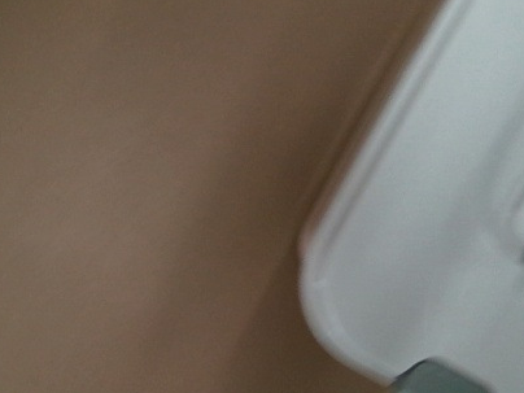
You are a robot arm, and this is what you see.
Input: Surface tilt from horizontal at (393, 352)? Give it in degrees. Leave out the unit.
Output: 5
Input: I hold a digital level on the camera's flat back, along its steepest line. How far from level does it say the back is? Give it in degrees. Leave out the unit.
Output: 10
